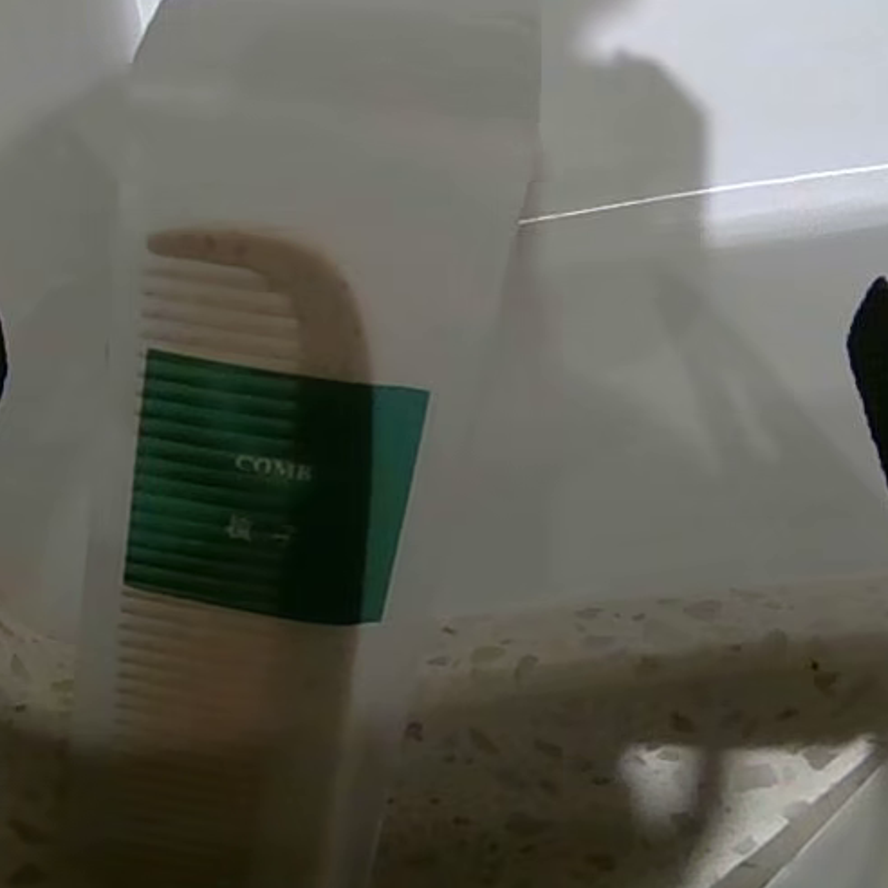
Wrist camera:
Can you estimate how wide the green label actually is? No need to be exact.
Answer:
Around 0.03 m across.
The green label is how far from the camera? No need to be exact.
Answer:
Roughly 0.12 m.
